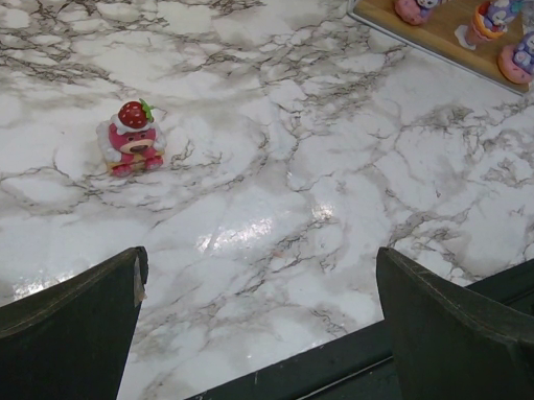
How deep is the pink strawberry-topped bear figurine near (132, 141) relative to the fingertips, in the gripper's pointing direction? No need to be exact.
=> 166 mm.
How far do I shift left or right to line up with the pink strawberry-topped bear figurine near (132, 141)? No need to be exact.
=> Left 109 mm.
